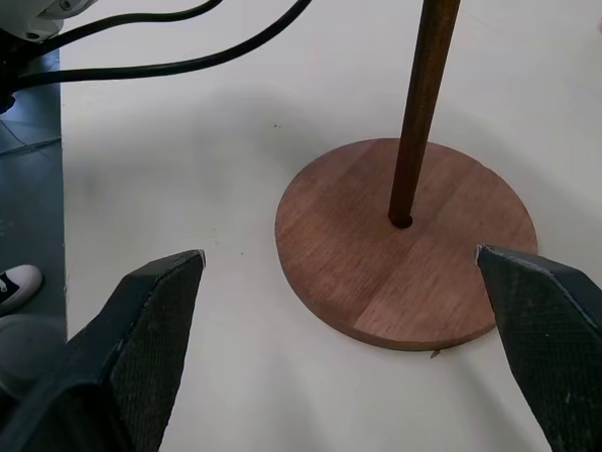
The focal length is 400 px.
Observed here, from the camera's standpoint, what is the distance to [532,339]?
0.08 meters

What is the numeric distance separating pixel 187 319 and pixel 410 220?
5.91 inches

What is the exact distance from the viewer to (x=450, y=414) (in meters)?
0.16

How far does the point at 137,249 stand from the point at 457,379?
0.18 m

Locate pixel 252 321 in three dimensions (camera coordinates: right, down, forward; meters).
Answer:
(-0.024, 0.047, 0.196)

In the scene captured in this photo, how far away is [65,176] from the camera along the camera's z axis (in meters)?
0.27

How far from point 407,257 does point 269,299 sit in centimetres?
7.3

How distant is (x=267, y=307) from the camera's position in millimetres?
201

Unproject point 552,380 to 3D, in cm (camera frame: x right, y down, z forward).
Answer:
(4.6, 2.8, 7.2)

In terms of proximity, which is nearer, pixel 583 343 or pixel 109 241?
pixel 583 343

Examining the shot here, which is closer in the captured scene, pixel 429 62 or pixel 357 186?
pixel 429 62

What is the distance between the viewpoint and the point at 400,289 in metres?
0.19

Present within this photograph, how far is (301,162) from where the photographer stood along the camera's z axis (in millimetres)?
264

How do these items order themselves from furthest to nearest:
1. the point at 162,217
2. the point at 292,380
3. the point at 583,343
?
1. the point at 162,217
2. the point at 292,380
3. the point at 583,343

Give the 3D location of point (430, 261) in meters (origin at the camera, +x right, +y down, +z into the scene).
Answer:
(0.065, 0.018, 0.199)

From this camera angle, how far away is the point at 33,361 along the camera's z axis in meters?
0.32

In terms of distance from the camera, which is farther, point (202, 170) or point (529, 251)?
point (202, 170)

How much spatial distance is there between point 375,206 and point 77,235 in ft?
0.58

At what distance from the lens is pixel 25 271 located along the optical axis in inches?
40.21

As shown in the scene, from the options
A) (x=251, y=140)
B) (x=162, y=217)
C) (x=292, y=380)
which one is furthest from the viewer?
(x=251, y=140)

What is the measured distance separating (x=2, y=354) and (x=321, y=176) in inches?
11.59

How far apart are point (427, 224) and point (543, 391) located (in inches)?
5.71

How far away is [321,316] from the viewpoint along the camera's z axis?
19.3 cm
